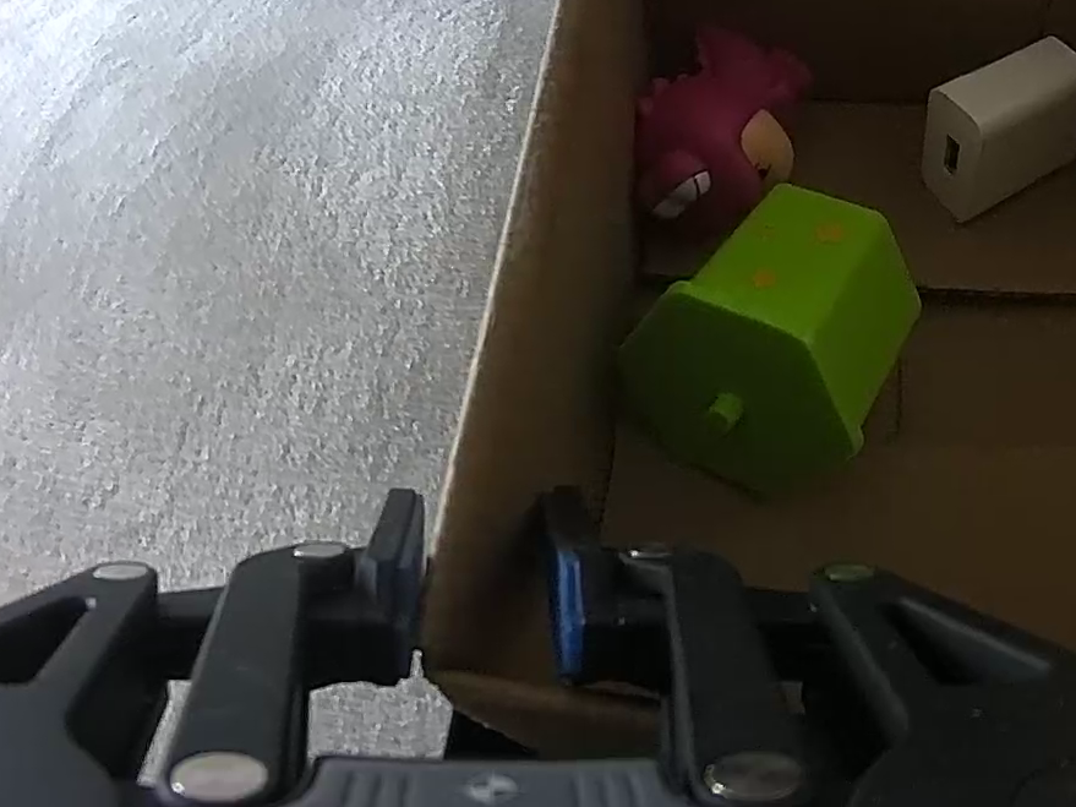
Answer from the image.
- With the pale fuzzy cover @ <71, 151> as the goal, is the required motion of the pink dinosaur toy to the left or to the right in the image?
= left
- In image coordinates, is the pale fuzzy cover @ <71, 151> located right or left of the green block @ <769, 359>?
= left
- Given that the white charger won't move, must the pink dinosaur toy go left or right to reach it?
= right
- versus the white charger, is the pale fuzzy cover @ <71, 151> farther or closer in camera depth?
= farther
